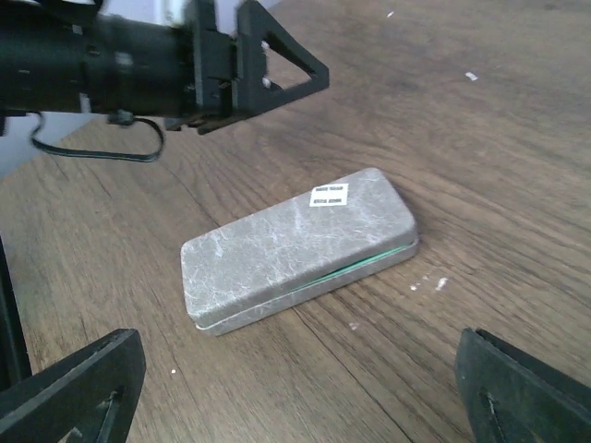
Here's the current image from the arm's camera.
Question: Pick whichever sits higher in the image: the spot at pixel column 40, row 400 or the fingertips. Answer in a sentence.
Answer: The fingertips are higher in the image.

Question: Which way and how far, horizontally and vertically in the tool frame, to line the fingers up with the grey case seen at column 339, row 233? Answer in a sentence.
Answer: Move 1.0 inches right and 1.4 inches down.

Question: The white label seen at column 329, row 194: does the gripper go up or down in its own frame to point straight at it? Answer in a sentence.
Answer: Shift down.

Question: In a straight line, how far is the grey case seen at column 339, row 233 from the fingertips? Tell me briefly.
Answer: 5.8 inches in a straight line.

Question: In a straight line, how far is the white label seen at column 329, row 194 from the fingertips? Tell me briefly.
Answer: 7.0 inches in a straight line.

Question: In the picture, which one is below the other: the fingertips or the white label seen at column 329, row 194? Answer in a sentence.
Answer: The fingertips appear below the white label seen at column 329, row 194 in the picture.

